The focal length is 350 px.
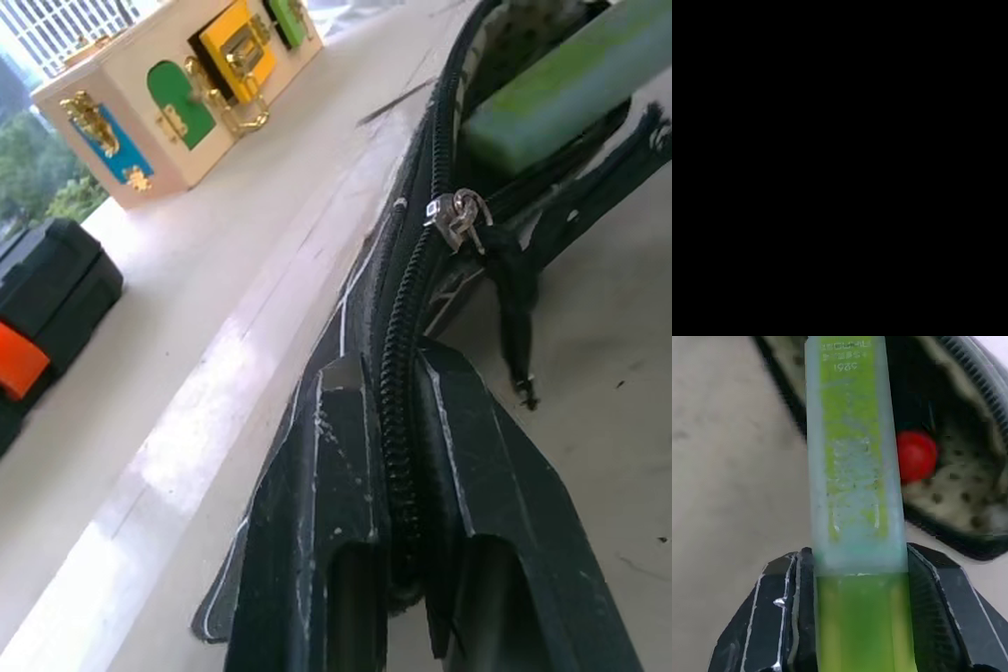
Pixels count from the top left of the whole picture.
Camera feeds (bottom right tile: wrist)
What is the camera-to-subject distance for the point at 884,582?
8.7cm

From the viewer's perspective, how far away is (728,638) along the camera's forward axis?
6.1cm

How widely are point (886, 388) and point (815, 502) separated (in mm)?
41

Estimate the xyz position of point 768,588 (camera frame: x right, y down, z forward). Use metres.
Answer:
(-0.015, 0.018, 0.072)

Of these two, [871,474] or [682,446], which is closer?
[871,474]

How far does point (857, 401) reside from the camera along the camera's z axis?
0.103m

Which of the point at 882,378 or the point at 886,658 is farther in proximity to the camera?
the point at 882,378

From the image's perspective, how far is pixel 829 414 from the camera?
10.2 cm

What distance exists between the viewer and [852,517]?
0.092 meters

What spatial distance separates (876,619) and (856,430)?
51 millimetres

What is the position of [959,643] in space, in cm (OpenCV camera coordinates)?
(2.1, 2.4, 6.1)

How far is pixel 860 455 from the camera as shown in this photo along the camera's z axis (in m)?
0.097

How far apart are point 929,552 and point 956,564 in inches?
0.40

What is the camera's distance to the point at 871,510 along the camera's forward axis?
92 mm

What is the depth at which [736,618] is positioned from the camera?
0.064m

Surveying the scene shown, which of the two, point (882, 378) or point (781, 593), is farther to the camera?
point (882, 378)

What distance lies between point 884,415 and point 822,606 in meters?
0.056
